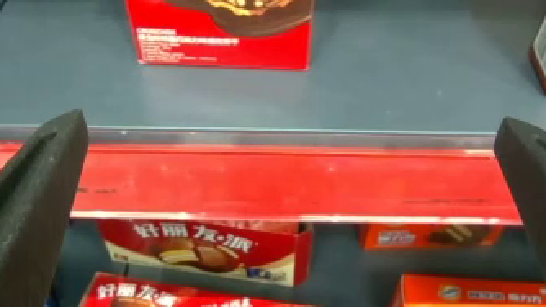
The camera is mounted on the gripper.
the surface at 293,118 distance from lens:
30.2cm
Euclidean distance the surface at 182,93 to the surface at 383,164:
12.2cm
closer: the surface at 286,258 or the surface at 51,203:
the surface at 51,203
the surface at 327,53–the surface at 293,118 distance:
6.2cm
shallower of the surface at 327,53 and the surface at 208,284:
the surface at 327,53
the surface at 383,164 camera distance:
29.8cm
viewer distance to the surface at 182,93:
31.1cm
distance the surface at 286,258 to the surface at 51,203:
56.8cm
